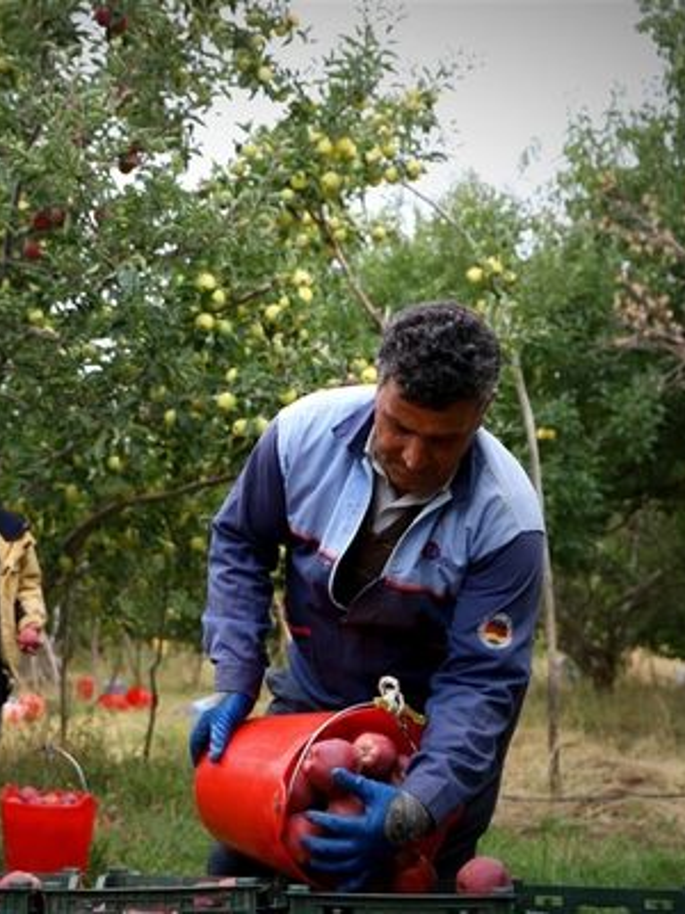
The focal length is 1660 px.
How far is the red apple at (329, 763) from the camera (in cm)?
289.8
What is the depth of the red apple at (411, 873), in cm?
299.0
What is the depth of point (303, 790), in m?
2.889
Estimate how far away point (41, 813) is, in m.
5.121
